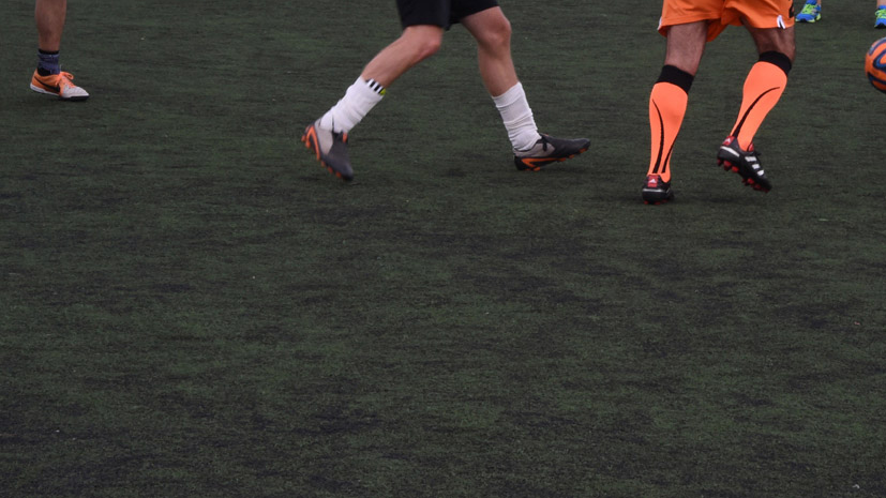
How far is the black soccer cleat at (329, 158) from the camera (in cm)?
1585.0
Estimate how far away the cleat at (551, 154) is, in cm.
1610.0
